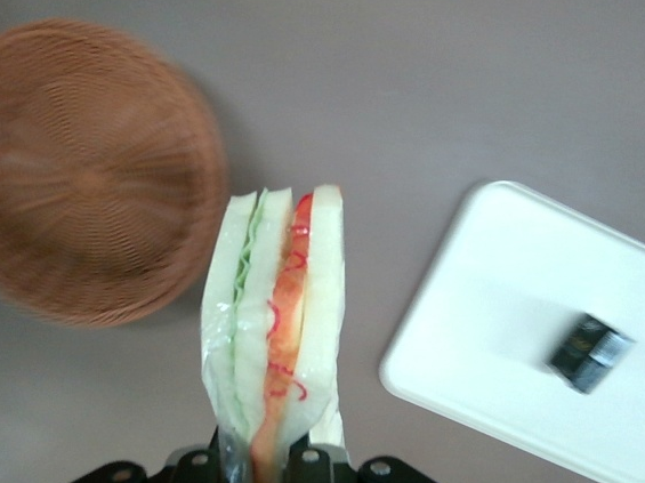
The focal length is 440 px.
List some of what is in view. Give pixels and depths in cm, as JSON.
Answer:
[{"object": "tray", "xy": [494, 308], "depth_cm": 48.2}]

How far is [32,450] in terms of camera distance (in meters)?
0.544

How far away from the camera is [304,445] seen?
120 mm

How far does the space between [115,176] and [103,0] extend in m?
0.175

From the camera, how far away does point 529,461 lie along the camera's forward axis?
1.685 feet

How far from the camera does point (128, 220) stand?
1.574 ft

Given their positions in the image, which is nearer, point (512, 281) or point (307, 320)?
point (307, 320)

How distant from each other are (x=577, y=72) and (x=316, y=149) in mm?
270

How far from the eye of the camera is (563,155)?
0.451 metres

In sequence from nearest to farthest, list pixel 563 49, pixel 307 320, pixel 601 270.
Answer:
pixel 307 320, pixel 563 49, pixel 601 270

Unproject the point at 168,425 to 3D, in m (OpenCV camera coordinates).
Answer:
(-0.186, 0.221, 0.529)

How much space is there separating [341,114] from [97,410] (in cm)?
44.9

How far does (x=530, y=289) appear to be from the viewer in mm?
476

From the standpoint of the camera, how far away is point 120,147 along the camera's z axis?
0.465 meters

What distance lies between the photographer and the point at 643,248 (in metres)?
0.463

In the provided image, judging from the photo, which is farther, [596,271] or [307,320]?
[596,271]

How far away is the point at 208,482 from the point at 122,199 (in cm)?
43.0

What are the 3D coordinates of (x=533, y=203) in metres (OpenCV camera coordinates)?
(0.221, -0.039, 0.460)
